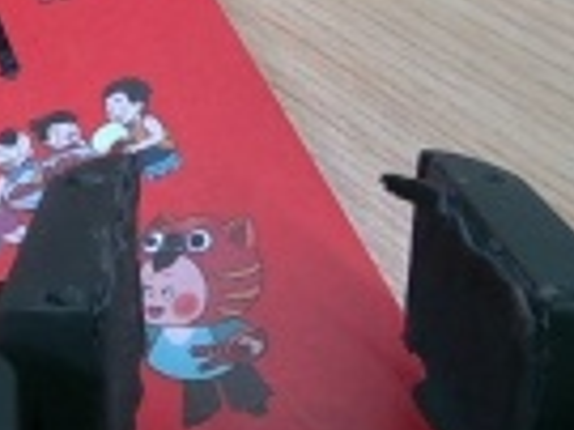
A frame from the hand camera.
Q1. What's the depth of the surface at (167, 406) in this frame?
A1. 119 millimeters

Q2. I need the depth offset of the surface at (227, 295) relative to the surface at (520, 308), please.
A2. 52 millimeters

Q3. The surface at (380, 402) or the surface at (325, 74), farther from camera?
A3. the surface at (325, 74)

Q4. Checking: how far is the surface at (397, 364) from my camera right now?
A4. 121 millimeters

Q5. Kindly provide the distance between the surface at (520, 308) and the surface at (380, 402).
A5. 48 millimeters

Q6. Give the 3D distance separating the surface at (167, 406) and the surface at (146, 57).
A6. 57 millimeters

